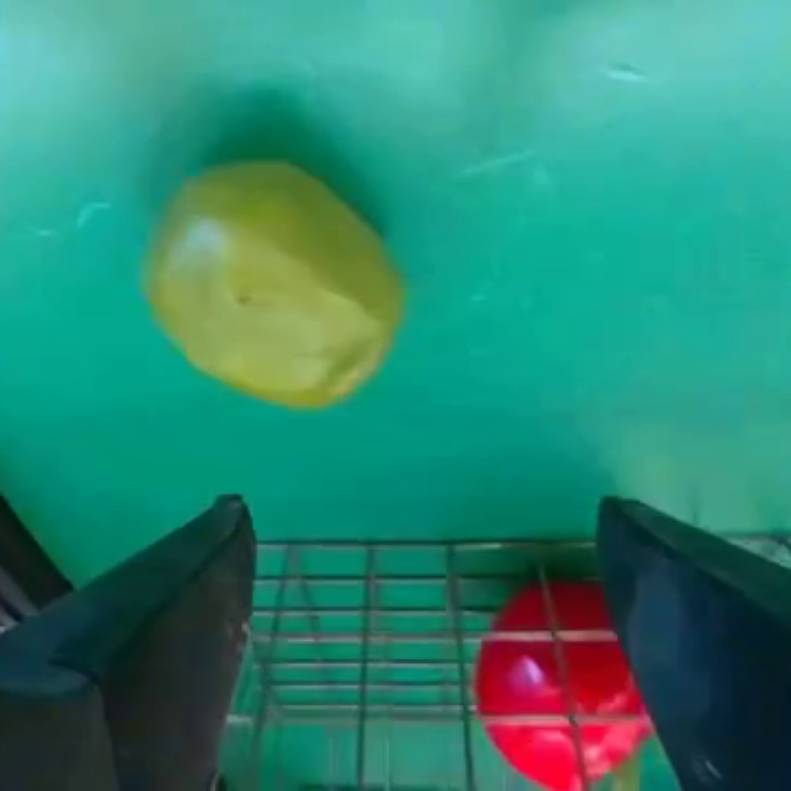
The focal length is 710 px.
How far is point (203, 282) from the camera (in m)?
0.13
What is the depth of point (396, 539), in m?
0.25
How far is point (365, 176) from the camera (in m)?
0.15
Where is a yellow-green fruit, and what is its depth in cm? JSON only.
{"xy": [273, 282], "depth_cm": 12.8}
